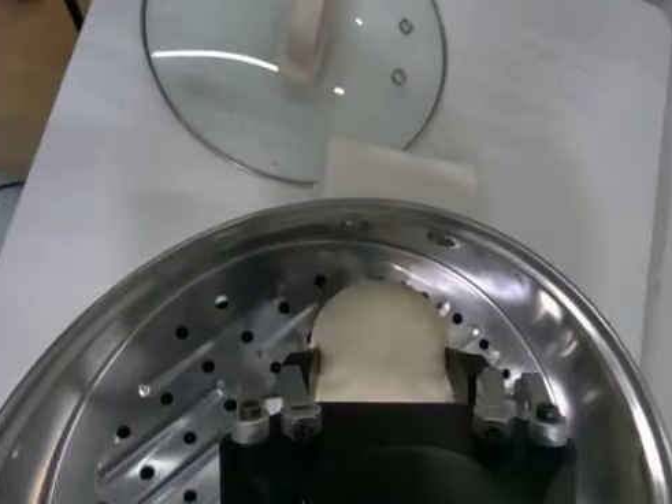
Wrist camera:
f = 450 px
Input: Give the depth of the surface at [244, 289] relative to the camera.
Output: 254 millimetres
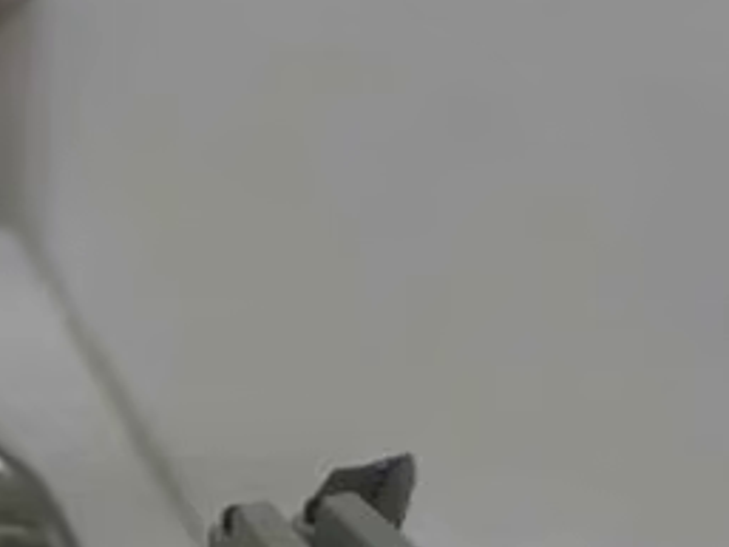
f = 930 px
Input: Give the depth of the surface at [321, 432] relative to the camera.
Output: 598 millimetres
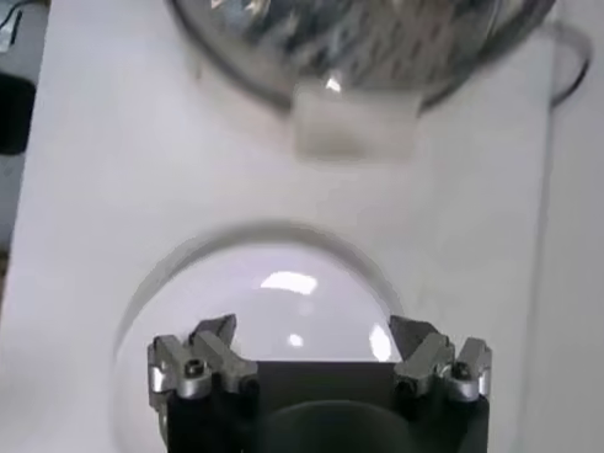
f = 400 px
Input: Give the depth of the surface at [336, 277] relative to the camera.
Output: 429 millimetres
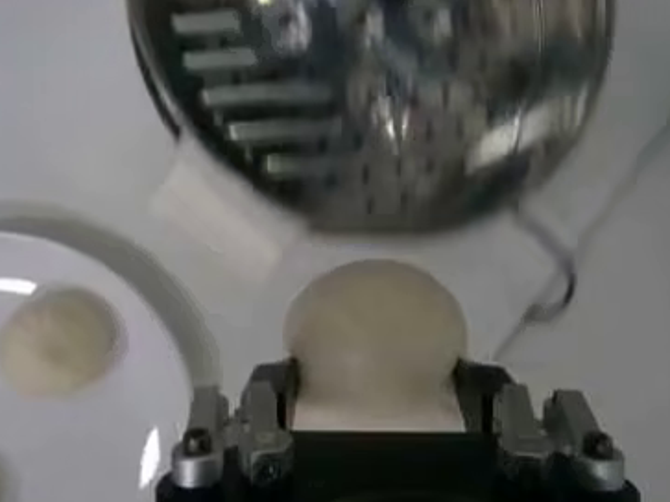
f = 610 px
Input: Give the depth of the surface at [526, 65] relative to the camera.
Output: 410 millimetres
